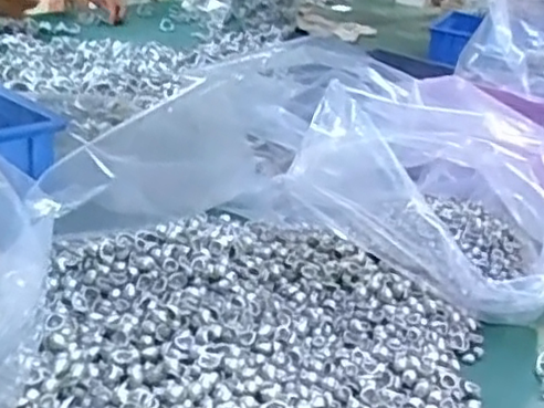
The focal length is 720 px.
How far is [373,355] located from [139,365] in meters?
0.149

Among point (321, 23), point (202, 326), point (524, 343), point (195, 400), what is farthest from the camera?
point (321, 23)

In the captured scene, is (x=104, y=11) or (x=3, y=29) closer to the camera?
(x=3, y=29)

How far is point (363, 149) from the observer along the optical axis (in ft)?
1.868

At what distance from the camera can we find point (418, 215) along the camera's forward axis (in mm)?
566

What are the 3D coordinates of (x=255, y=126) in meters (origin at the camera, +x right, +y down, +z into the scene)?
(-0.015, -0.077, 0.719)

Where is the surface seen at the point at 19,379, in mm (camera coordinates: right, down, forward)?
(-132, 93, 396)

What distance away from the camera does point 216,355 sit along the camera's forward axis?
43.9 centimetres

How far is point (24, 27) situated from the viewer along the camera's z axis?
46.52 inches

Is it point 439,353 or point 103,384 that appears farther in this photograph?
point 439,353

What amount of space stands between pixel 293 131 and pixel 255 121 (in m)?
0.040

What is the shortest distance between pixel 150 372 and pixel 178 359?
0.018 m

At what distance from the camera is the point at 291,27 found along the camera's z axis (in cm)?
136.1

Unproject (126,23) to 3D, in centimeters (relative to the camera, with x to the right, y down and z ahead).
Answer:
(-25.8, -32.3, 133.3)

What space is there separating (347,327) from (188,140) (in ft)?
1.076

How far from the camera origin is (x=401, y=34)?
1.488m

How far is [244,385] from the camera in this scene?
426mm

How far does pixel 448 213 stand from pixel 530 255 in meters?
0.077

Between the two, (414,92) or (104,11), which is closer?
(414,92)

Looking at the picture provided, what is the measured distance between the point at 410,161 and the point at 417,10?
1.241 metres

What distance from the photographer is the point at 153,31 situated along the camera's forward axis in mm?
1338

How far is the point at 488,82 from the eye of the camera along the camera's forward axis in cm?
88.2

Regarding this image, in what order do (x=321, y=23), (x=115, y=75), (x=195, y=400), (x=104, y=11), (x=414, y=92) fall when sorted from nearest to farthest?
(x=195, y=400)
(x=414, y=92)
(x=115, y=75)
(x=104, y=11)
(x=321, y=23)
